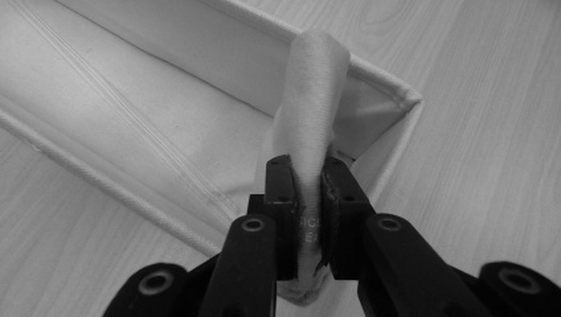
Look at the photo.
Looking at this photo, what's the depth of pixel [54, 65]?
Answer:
22.9 cm.
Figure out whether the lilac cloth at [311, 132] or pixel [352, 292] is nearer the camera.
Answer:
The lilac cloth at [311, 132].
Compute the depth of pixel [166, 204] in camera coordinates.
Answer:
20.1 cm.
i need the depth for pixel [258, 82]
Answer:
19.1 cm.
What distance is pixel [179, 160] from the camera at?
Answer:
21.1 cm.
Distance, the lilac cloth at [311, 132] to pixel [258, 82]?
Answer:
10.9 cm.
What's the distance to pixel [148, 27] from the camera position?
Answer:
20.0 cm.
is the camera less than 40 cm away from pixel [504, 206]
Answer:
Yes.
